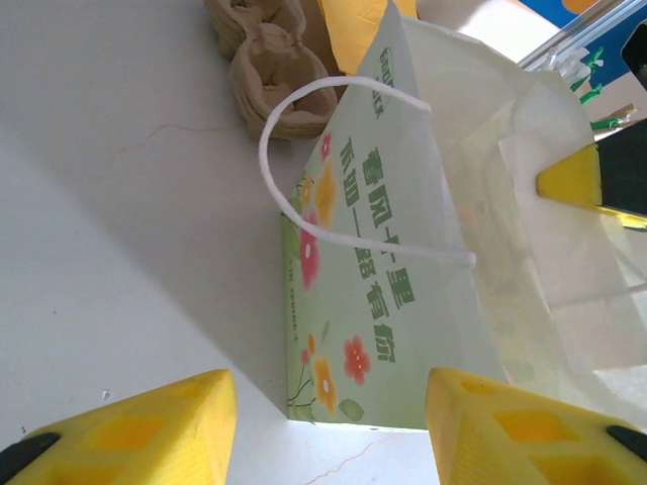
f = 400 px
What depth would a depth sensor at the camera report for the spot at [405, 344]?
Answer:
0.178 m
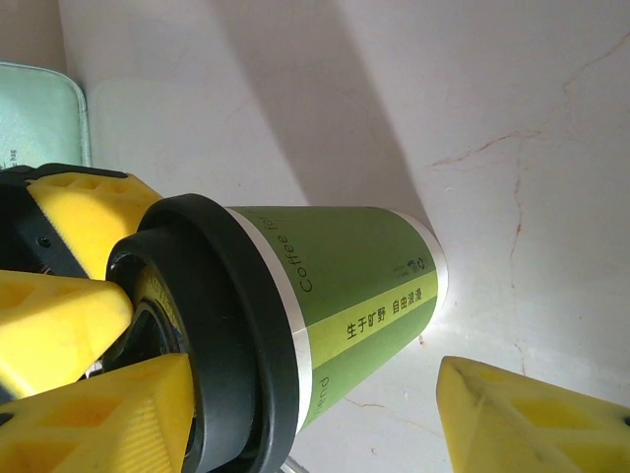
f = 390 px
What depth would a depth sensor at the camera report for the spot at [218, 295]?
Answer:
0.090 m
